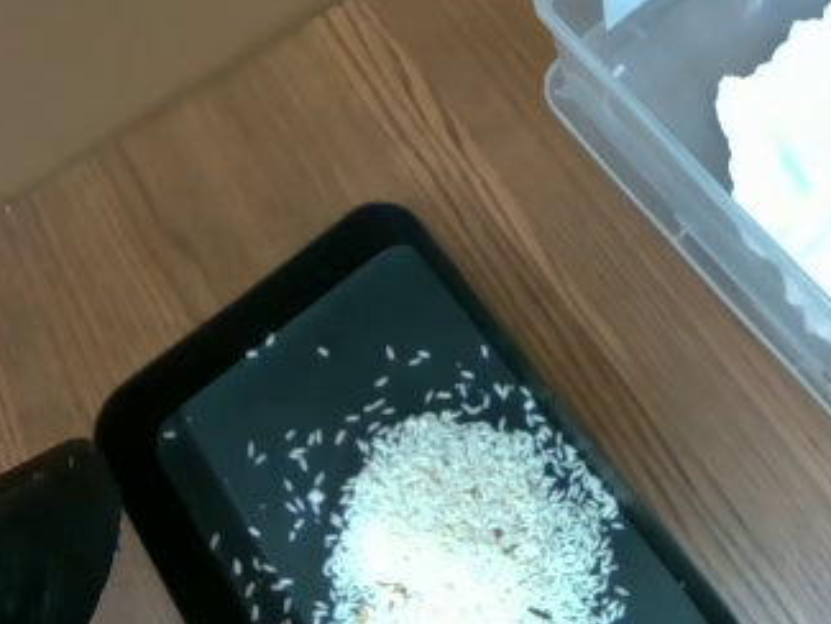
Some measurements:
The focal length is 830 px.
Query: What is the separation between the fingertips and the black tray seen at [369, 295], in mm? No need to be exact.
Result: 350
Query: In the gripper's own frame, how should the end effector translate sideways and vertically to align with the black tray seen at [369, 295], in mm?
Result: left 78, then down 167
